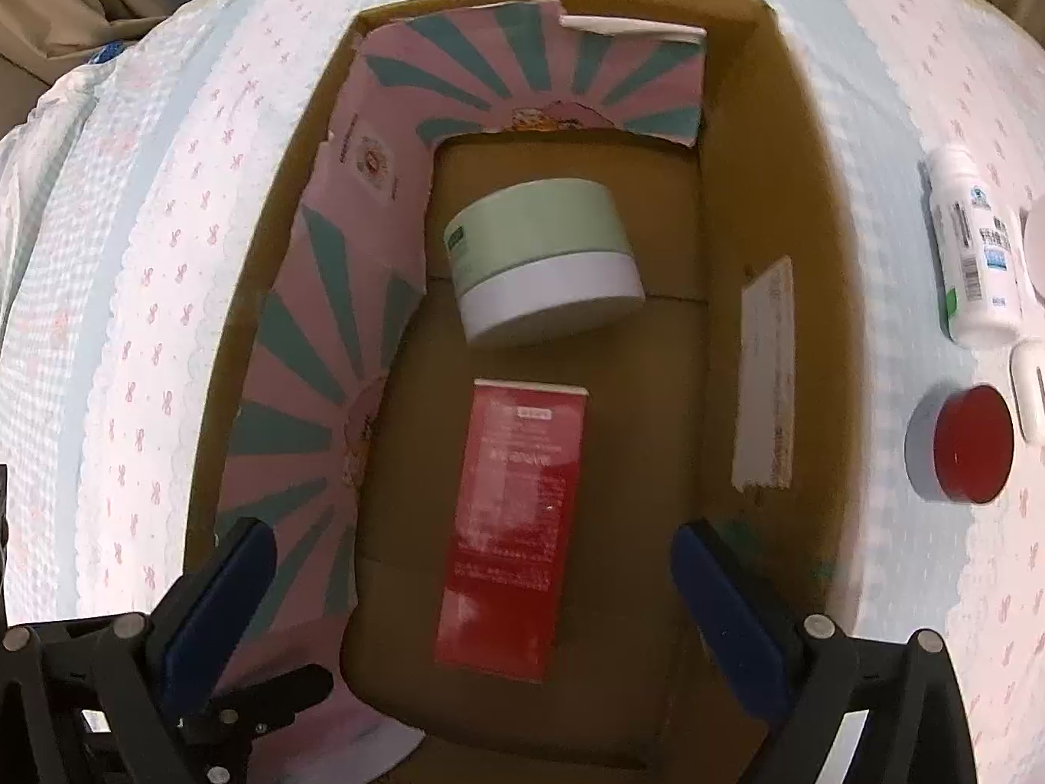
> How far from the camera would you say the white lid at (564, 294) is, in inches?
Maybe 5.5 inches.
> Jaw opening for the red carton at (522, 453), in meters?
About 0.040 meters, judging by the image.
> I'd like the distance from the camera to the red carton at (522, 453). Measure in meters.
About 0.160 meters.
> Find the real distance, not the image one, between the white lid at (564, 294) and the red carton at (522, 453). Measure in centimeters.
Just about 5.6 centimeters.
